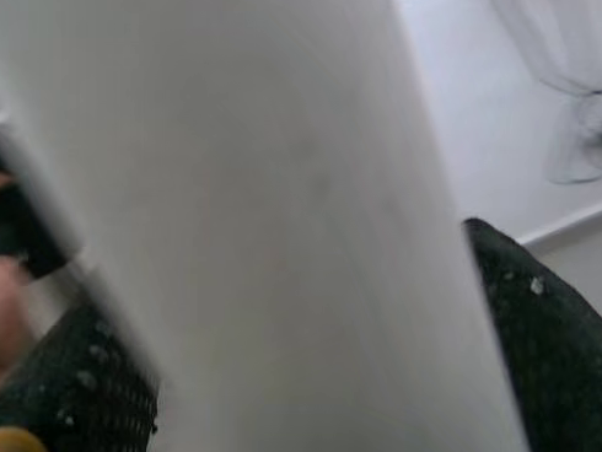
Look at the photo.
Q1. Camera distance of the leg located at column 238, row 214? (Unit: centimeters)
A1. The leg located at column 238, row 214 sits about 5 centimeters away.

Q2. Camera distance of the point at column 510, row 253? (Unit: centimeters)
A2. The point at column 510, row 253 sits about 8 centimeters away.

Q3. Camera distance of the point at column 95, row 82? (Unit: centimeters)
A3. The point at column 95, row 82 sits about 5 centimeters away.

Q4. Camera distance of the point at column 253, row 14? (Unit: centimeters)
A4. The point at column 253, row 14 sits about 5 centimeters away.

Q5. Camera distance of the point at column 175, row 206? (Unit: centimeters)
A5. The point at column 175, row 206 sits about 5 centimeters away.

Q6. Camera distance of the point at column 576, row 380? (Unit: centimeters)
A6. The point at column 576, row 380 sits about 6 centimeters away.

